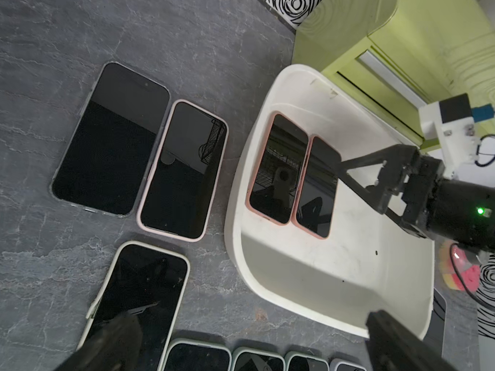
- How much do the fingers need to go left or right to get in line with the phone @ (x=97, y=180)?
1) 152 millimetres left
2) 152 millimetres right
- 1)
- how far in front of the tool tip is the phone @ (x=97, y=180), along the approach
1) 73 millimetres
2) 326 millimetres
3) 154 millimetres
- 3)
